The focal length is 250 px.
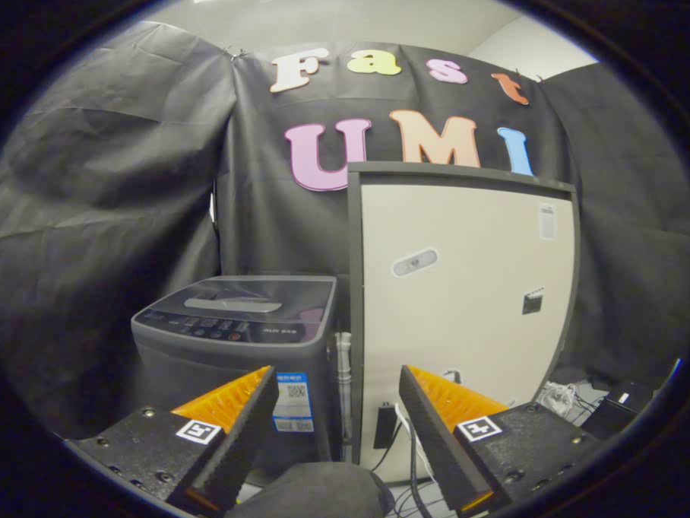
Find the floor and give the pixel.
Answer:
(581,395)

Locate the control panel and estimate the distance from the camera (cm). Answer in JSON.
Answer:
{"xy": [209, 327], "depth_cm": 31.2}

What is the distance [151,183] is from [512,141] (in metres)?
1.071

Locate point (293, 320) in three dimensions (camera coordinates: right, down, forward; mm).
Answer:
(-76, 103, 350)

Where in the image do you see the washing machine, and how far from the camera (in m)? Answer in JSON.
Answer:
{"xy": [240, 344], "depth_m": 0.267}

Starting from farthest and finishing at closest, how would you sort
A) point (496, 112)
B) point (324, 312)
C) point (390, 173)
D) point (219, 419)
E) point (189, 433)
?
1. point (496, 112)
2. point (324, 312)
3. point (390, 173)
4. point (219, 419)
5. point (189, 433)

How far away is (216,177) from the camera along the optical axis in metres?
0.744

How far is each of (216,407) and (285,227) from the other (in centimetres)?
71.6

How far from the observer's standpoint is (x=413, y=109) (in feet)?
2.169

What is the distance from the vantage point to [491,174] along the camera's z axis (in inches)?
10.34

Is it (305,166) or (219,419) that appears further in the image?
(305,166)

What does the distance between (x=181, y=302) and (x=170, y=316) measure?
7.2cm

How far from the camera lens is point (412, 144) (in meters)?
0.667

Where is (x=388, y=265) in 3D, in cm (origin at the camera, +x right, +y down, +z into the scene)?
(5.1, 0.8, 28.9)

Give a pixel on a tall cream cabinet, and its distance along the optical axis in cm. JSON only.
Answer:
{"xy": [460, 291], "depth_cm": 29.1}

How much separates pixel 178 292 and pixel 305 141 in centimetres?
63.7

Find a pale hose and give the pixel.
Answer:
[346,382]

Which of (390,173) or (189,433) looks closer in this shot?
(189,433)

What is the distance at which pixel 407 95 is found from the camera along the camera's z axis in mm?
652

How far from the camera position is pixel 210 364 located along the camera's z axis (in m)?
0.267

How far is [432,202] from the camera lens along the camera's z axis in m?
0.281

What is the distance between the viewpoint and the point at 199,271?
2.232ft
